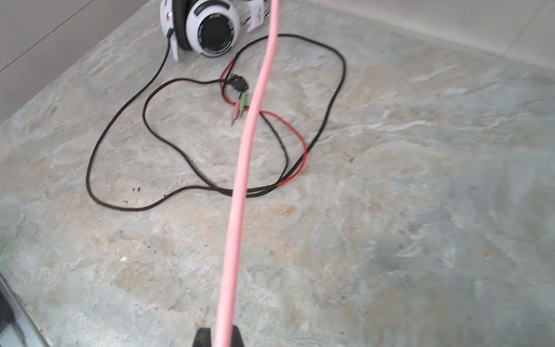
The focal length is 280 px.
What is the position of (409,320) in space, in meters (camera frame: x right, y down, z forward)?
(0.137, 0.150, 0.335)

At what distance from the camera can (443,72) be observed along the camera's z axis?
519mm

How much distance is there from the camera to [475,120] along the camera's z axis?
47.1cm

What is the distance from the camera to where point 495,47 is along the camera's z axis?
0.558 m

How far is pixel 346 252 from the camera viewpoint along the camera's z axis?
0.368 metres

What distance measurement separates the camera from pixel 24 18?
0.478 m

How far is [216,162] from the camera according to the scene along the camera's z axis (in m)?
0.426

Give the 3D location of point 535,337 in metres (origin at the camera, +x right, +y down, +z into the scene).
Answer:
(0.251, 0.154, 0.337)

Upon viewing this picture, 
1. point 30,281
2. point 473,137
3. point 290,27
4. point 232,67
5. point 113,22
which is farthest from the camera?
point 113,22

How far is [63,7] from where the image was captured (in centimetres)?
53.6

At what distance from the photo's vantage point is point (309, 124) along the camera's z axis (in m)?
0.465

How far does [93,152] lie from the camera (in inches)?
16.87

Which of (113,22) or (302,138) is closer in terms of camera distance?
(302,138)

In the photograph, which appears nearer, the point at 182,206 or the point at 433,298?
the point at 433,298

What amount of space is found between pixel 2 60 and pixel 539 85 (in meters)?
0.931

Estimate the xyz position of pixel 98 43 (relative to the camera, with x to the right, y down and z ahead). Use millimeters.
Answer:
(-410, -278, 573)

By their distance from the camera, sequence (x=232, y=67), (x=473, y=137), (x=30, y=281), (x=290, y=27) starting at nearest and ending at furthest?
(x=30, y=281)
(x=473, y=137)
(x=232, y=67)
(x=290, y=27)

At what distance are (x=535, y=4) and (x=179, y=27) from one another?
21.06 inches

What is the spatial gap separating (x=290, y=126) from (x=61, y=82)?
0.489 m

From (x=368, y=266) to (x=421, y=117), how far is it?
0.236m

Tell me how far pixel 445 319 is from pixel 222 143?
344mm

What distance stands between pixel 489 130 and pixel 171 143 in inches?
18.20
